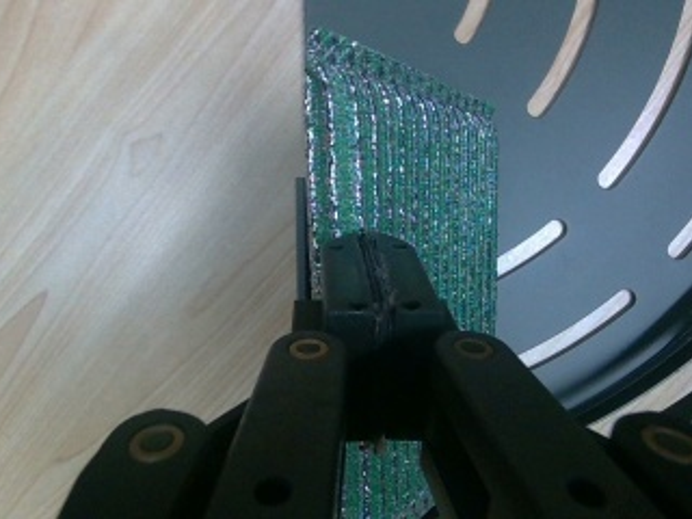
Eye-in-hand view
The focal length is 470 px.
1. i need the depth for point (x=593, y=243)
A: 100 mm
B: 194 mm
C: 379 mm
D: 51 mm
B
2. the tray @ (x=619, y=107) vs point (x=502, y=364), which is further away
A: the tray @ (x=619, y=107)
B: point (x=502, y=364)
A
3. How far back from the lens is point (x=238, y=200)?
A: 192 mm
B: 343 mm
A
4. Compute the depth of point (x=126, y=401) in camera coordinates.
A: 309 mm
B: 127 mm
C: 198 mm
C
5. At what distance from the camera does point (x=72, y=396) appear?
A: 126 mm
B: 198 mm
B
